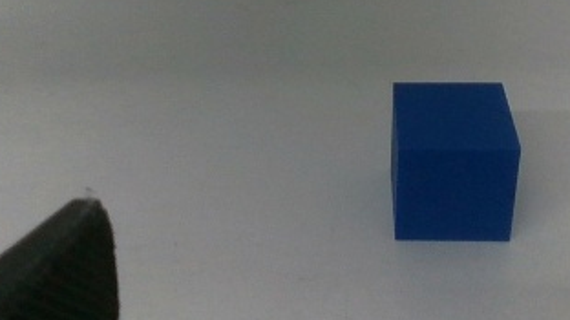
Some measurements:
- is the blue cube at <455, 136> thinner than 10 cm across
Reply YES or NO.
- YES
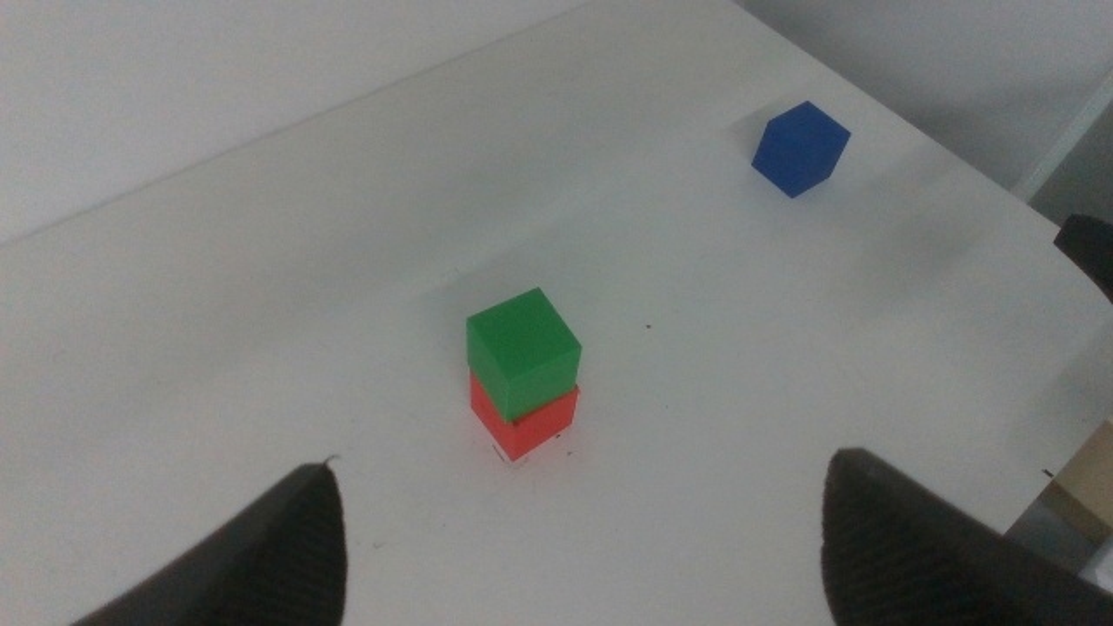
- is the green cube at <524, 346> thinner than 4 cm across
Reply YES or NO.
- NO
